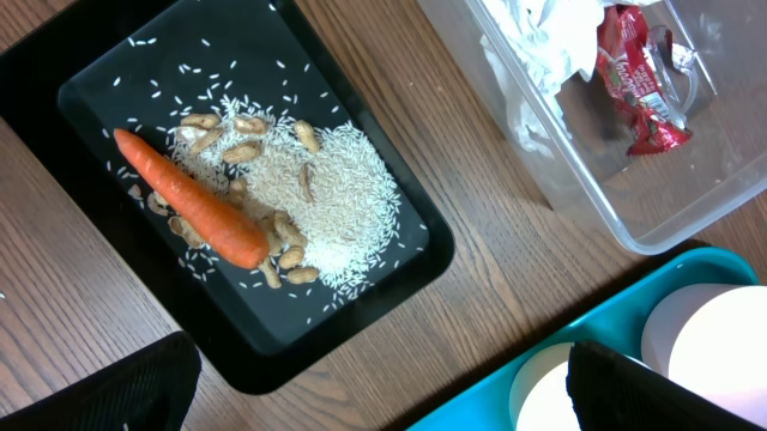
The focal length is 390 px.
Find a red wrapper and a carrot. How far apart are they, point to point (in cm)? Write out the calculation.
Red wrapper: pixel (656, 120), depth ≈ 24.3 cm
Carrot: pixel (233, 235), depth ≈ 25.8 cm
Gap across the image ≈ 28.2 cm
Depth gap = 25.8 - 24.3 = 1.5 cm
Straight-line distance = √(gap across the image² + depth gap²) = √(28.2² + 1.5²) = 28.2 cm
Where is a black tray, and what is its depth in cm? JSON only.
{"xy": [259, 357], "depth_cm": 30.4}
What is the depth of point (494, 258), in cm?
31.1
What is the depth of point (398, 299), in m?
0.285
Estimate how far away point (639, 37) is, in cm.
26.8
